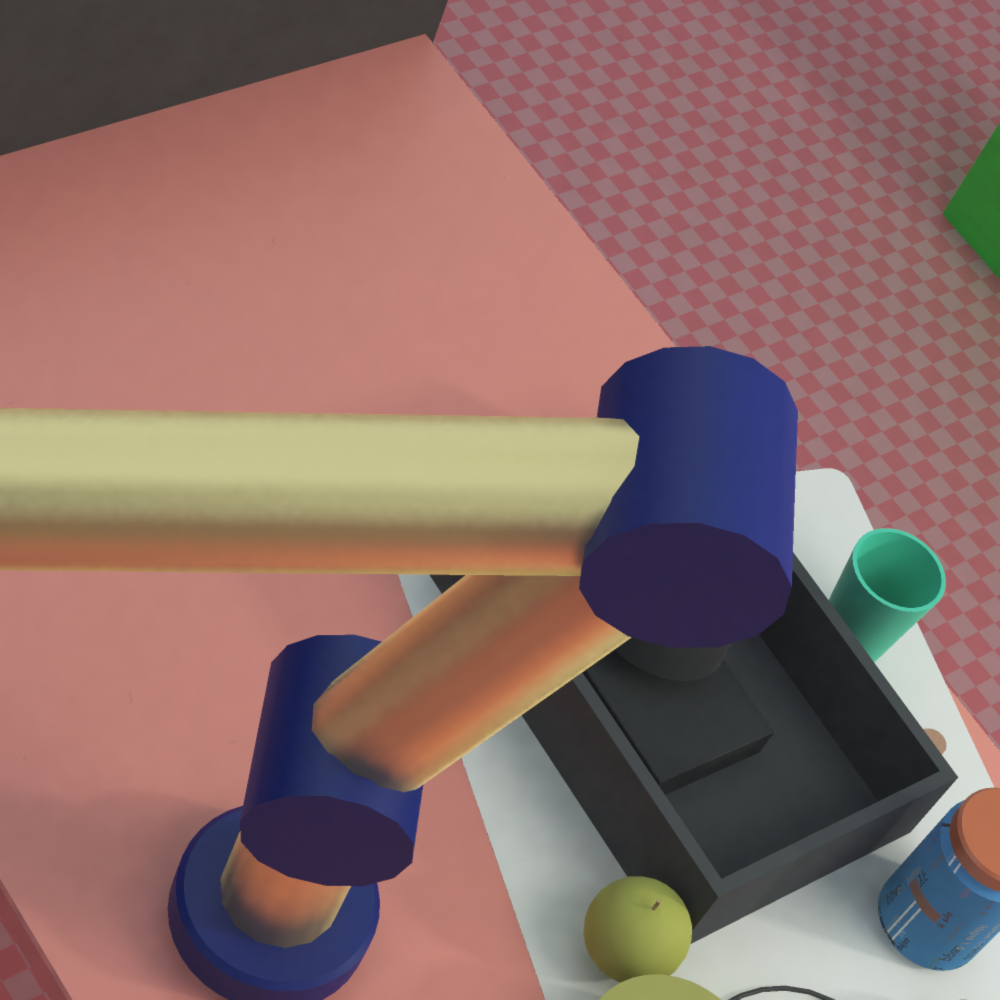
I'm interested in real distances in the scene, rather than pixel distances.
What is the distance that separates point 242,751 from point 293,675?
231 millimetres

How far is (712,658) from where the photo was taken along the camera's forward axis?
1542 mm

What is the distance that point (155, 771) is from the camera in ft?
4.80

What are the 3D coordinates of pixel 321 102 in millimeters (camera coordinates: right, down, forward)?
(-135, -302, 1836)

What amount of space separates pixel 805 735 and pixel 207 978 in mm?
452

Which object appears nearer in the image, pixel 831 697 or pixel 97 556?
pixel 97 556

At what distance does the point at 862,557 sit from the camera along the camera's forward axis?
1.63 meters

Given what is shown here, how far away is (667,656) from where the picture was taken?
1529 mm

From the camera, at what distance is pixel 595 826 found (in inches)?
60.10

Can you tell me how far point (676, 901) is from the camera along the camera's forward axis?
4.746 ft

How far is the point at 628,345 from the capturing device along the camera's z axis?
1.78 metres

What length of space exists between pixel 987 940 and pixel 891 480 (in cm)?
129.2

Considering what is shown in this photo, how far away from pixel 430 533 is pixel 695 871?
1.592ft

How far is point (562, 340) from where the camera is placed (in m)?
1.76

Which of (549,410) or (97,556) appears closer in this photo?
(97,556)

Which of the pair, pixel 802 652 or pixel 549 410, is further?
pixel 549 410

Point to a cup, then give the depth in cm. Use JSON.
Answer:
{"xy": [891, 579], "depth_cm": 164.3}

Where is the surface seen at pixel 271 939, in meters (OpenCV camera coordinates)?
(-0.130, 0.250, 1.374)
